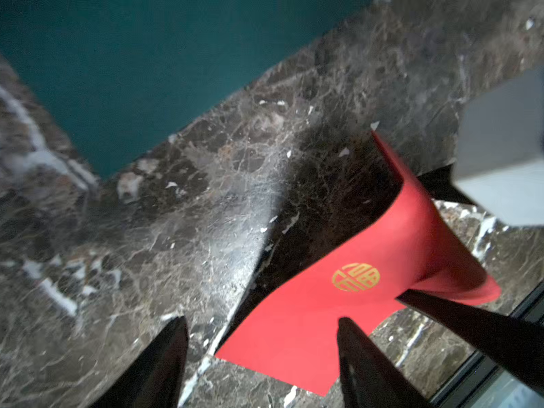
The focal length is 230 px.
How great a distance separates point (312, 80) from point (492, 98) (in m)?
0.096

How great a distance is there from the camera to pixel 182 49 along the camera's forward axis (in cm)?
11.8

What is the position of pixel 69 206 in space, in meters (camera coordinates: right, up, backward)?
(-0.111, -0.001, -0.117)

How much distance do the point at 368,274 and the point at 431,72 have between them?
0.471ft

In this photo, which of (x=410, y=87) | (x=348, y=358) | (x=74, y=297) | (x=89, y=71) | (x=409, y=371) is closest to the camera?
(x=348, y=358)

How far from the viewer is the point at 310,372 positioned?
191 millimetres

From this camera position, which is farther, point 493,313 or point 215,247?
point 215,247

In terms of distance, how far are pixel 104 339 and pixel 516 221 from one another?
201 mm

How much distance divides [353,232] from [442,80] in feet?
0.401

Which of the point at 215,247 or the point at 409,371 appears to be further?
the point at 409,371

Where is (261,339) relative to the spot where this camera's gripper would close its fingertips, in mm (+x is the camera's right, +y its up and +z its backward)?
(-1, -44, -72)

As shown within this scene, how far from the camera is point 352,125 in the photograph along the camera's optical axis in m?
0.159

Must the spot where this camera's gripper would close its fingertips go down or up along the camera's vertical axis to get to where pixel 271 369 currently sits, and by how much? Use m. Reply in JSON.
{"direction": "down", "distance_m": 0.071}

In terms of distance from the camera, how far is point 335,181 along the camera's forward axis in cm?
16.5

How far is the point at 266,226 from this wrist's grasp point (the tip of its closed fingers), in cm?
6.8

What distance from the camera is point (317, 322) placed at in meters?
0.173

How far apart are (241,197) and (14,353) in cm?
15.6

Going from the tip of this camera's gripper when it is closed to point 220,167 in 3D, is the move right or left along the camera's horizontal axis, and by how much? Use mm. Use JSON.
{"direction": "left", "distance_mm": 25}

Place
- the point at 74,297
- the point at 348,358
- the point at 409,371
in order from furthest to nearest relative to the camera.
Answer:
the point at 409,371 > the point at 74,297 > the point at 348,358

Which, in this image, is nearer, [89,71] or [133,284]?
[89,71]

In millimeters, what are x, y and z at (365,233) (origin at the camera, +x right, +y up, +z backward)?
(46, -14, -119)

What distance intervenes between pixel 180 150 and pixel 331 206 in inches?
4.23

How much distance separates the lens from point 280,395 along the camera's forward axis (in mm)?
191

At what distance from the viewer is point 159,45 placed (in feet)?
0.375

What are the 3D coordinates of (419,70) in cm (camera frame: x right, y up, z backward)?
(10.3, 8.8, -16.6)

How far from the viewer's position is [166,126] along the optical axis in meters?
0.124

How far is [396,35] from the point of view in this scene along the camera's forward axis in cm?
15.5
